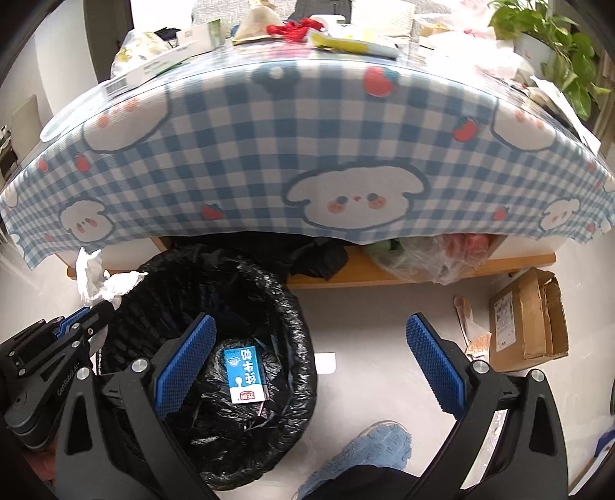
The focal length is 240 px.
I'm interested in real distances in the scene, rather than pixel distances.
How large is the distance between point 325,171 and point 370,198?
5.0 centimetres

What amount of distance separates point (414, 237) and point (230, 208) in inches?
9.01

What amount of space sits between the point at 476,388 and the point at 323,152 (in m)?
0.17

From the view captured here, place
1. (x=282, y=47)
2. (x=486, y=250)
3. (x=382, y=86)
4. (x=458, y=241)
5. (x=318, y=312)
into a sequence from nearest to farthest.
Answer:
(x=382, y=86) < (x=282, y=47) < (x=458, y=241) < (x=486, y=250) < (x=318, y=312)

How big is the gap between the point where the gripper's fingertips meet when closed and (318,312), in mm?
375

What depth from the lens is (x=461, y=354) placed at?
0.236ft

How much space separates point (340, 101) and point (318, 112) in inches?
0.64

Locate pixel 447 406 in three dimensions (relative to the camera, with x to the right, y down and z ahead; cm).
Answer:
(4.7, 5.5, 6.0)

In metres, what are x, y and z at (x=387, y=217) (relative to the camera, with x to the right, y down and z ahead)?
(0.072, -0.033, 0.221)

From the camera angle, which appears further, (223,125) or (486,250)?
(486,250)

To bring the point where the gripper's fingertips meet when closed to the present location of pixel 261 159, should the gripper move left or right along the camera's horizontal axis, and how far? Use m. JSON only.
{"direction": "left", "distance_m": 0.041}

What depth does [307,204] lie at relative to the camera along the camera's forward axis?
0.687ft

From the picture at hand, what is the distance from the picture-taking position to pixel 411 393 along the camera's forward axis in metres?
0.39

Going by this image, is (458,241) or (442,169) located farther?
(458,241)

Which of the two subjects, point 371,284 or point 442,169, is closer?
point 442,169

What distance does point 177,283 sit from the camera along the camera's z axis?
29.0cm

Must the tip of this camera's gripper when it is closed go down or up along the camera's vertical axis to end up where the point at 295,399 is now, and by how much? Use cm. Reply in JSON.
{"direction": "down", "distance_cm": 9.6}

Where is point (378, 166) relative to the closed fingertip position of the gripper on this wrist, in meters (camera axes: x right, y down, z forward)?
(0.050, -0.102, 0.044)

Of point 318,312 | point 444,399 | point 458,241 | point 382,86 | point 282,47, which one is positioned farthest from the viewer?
point 318,312

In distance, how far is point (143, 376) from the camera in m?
0.06

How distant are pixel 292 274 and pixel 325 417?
28.8 cm

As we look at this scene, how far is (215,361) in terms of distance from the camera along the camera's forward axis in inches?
16.01

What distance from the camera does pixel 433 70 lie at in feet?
0.41

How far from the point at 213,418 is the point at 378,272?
0.41 metres

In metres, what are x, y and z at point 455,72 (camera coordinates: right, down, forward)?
(0.140, -0.175, 0.151)

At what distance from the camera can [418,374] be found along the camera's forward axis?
1.366ft

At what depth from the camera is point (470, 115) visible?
12.7cm
